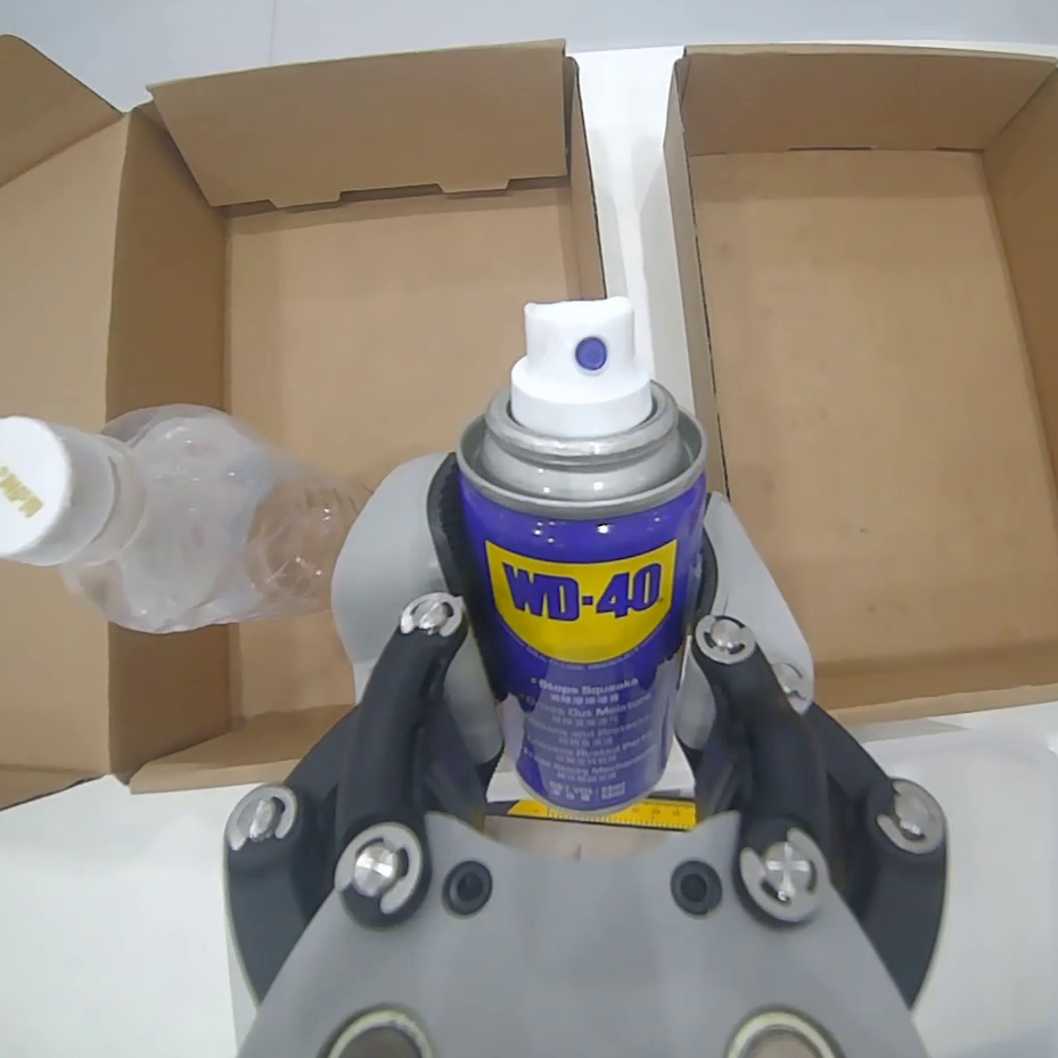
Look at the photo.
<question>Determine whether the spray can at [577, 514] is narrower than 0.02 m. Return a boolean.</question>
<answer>False</answer>
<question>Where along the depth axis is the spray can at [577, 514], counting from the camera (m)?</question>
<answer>0.088 m</answer>
